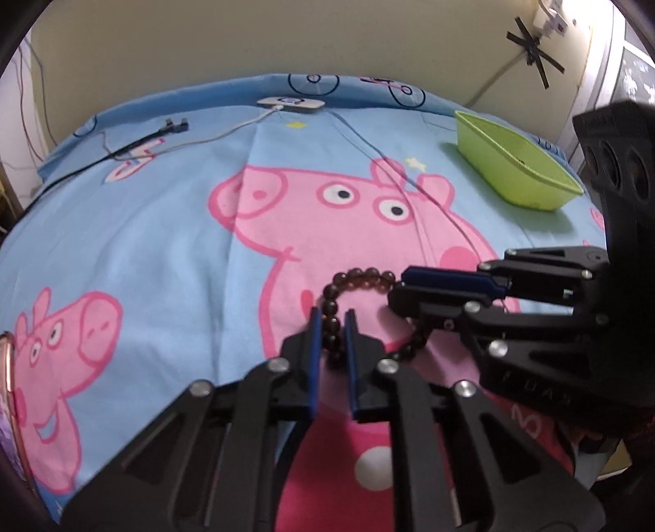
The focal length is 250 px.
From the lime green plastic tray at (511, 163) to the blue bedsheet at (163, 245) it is 31 cm.
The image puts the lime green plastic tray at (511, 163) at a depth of 19 cm.
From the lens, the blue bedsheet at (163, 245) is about 14 cm away.
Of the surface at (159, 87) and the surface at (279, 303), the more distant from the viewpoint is the surface at (159, 87).
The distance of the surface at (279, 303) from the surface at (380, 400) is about 8 cm.
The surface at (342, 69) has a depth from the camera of 33 cm.
